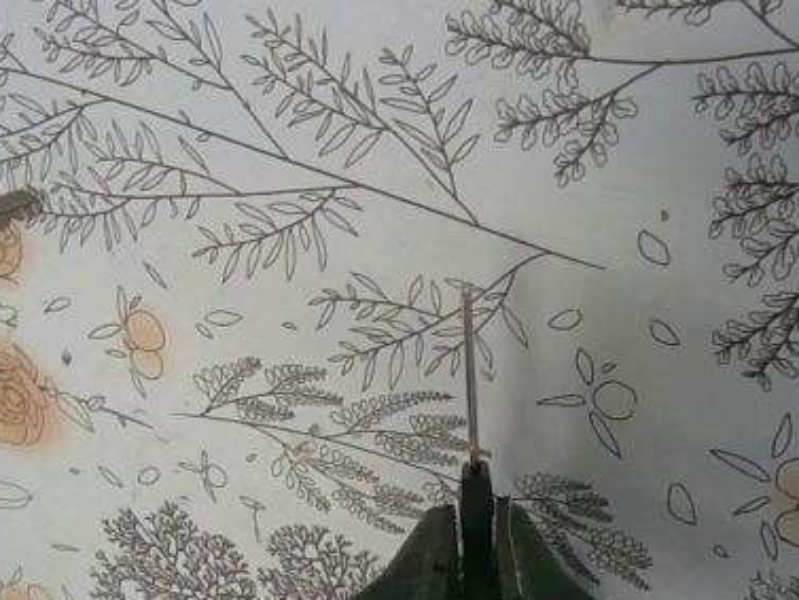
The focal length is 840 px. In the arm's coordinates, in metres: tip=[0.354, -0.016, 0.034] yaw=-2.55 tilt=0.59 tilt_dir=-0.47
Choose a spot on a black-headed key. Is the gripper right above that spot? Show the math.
Black-headed key: at (475, 503)
Spot straight below the gripper: (494, 498)
Gap right in the picture ≈ -0.003 m
Gap up in the picture ≈ -0.001 m
Picture right, in the arm's axes = (cos(yaw), sin(yaw)) = (cos(-2.55), sin(-2.55)) = (-0.830, -0.558)
Picture up, in the arm's axes = (-sin(yaw), cos(yaw)) = (0.558, -0.830)
Move = gap right · picture right + gap up · picture up = -0.003 · (-0.830, -0.558) + (-0.001) · (0.558, -0.830) = (0.002, 0.003) m
Target = tip + move = (0.354, -0.016) + (0.002, 0.003) = (0.356, -0.013) m
Distance to move = √(0.002² + 0.003²) = 0.004 m
Lined up (within 0.02 m)? 0.004 < 0.02, so yes
